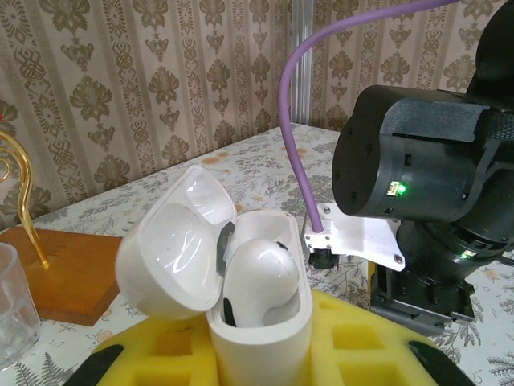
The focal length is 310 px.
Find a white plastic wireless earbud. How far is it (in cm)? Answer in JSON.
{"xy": [261, 277], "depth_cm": 6.6}
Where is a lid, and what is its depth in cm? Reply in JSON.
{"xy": [182, 233], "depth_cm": 6.8}
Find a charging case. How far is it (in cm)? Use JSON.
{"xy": [173, 256], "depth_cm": 6.3}
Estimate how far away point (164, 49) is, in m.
0.59
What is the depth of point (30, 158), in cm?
48.1
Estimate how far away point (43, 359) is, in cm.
27.9
